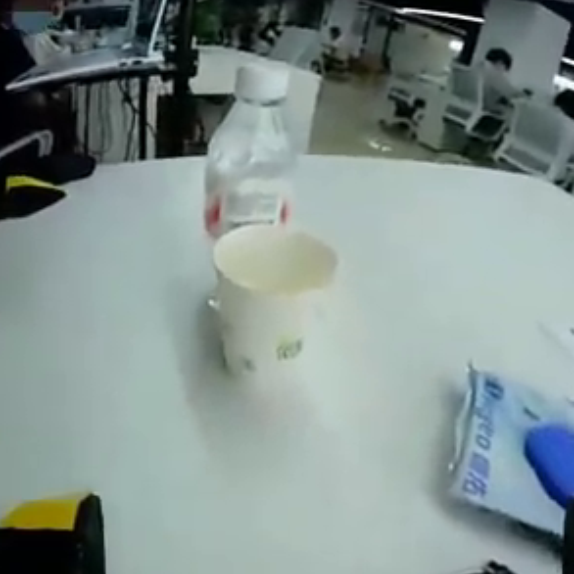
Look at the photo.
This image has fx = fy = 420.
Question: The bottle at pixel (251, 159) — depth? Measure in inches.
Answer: ~9.3 in

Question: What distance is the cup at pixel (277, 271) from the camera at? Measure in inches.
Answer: ~10.5 in

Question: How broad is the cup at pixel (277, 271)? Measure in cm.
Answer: ~5.8 cm

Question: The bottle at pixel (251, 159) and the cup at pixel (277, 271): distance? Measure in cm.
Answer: ~7.3 cm

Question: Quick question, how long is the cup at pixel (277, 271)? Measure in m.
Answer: ~0.090 m

